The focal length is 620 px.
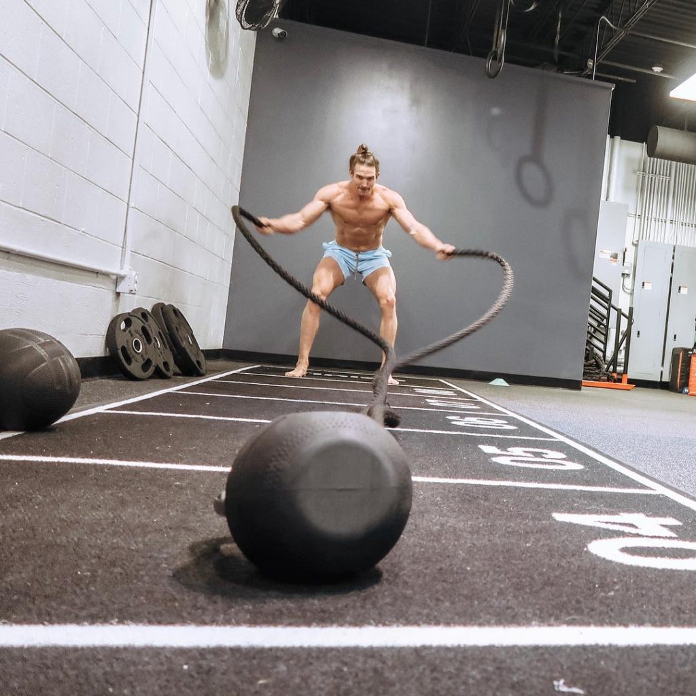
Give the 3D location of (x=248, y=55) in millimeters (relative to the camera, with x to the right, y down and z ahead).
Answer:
(-961, -2823, 5961)

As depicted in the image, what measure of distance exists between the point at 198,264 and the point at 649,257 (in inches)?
347

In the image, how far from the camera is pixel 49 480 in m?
1.36

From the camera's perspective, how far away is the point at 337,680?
0.65m

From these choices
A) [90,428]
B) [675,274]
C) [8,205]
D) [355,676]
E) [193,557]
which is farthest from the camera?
[675,274]

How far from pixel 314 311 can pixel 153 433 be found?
304cm

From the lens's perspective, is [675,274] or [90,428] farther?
[675,274]

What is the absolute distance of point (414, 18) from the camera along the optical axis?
8281 millimetres

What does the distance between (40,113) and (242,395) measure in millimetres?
1572

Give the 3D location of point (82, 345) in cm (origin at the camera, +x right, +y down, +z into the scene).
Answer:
(-136, -1, 316)

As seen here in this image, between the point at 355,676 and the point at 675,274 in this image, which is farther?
the point at 675,274

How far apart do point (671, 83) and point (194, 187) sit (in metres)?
8.58

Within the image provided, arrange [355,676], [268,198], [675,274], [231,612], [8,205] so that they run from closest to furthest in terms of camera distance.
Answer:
[355,676] → [231,612] → [8,205] → [268,198] → [675,274]

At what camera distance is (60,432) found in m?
1.90

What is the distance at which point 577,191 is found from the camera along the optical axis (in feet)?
21.9

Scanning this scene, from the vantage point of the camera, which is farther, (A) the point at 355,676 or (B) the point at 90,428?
(B) the point at 90,428

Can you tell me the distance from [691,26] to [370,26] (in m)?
4.15

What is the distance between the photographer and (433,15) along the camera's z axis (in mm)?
8211

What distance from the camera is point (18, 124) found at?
235 cm

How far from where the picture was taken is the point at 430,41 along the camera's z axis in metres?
8.84

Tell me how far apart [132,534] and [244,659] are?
18.4 inches

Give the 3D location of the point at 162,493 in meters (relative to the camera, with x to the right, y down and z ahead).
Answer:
(-0.40, 0.32, 1.34)

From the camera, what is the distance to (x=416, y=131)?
6.45 m
